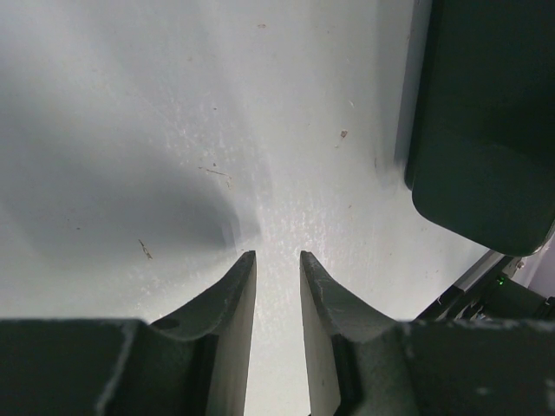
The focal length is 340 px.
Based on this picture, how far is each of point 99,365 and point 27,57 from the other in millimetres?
85

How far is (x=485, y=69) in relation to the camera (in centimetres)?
14.7

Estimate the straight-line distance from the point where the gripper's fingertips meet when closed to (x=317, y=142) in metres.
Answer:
0.05

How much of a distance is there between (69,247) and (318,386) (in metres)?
0.09

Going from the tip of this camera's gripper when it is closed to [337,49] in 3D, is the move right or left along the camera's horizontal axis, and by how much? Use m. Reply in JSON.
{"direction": "right", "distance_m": 0.026}

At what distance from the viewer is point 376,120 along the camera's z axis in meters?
0.18

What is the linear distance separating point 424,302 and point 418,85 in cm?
24.7

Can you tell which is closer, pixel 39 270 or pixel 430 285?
pixel 39 270

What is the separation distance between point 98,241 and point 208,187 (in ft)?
0.14

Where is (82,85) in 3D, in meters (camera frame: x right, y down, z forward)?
(-0.054, -0.034, 0.091)

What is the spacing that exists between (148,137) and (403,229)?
198 millimetres

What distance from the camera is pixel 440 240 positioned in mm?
305

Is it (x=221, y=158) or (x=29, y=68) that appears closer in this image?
(x=29, y=68)

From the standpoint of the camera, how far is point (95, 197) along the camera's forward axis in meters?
0.11

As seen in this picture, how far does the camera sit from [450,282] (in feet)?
1.25

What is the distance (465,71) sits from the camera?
15.4cm

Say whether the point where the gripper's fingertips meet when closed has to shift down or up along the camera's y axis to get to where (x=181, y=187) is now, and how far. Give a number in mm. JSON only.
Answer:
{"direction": "up", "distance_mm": 26}

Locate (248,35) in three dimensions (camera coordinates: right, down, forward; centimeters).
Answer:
(-1.1, -6.0, 11.4)

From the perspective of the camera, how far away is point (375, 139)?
7.20 inches

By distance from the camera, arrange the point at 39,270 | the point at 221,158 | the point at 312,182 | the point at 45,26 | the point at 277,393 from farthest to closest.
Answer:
1. the point at 277,393
2. the point at 312,182
3. the point at 221,158
4. the point at 39,270
5. the point at 45,26

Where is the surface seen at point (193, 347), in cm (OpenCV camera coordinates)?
(-1.2, 1.9, 4.6)

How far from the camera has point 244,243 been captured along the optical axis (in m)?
0.15

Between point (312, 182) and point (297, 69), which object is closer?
point (297, 69)

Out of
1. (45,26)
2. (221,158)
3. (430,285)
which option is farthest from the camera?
(430,285)

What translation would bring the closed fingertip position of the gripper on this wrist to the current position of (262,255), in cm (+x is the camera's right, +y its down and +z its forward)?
(-0.7, 0.4, 1.6)

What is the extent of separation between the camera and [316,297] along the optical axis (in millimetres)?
91

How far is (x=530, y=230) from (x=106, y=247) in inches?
7.02
